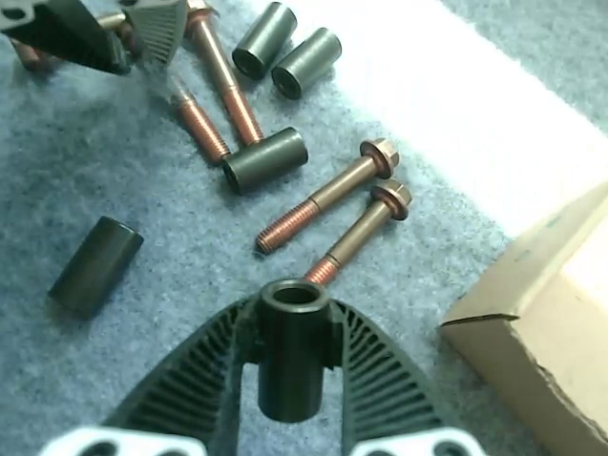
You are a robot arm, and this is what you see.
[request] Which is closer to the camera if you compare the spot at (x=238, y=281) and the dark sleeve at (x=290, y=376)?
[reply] the dark sleeve at (x=290, y=376)
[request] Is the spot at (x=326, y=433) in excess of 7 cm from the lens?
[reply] yes
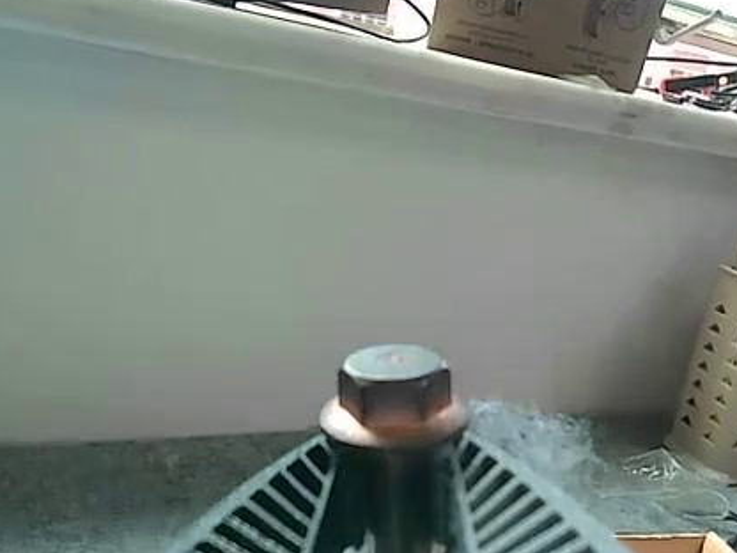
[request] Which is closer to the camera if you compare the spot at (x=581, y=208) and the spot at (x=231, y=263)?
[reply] the spot at (x=231, y=263)
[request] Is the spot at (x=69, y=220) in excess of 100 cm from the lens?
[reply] no
